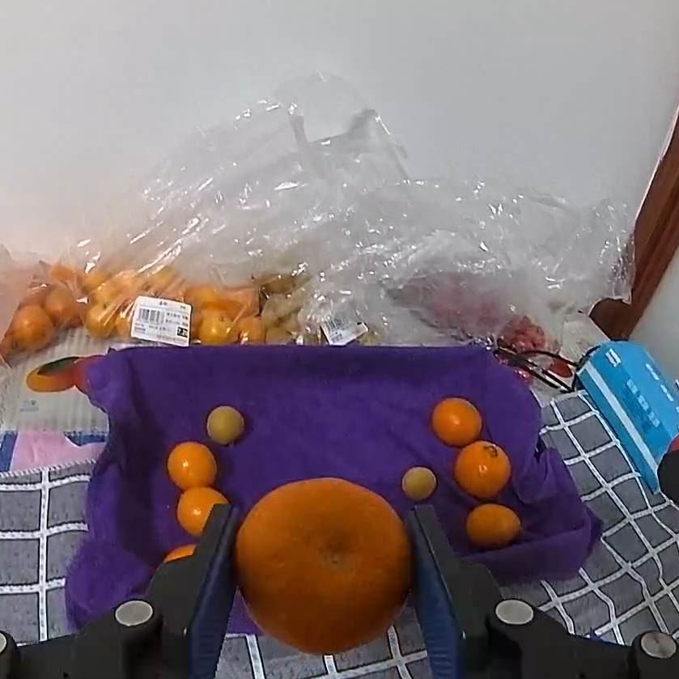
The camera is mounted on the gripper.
Q: Pulling a string tight with the small orange at (481, 471) as the anchor and the round orange at (323, 551) as the far end, which way does it stretch in the image, left or right?
A: Left
Q: Drawing a vertical line through the round orange at (323, 551), how many of the small orange at (481, 471) and the round orange at (323, 551) lie strictly to its right in the picture: none or one?
A: One
Q: A gripper starting at the camera moves straight at a fixed speed. Which of the small orange at (481, 471) or the round orange at (323, 551) takes more time to reach?
A: The small orange
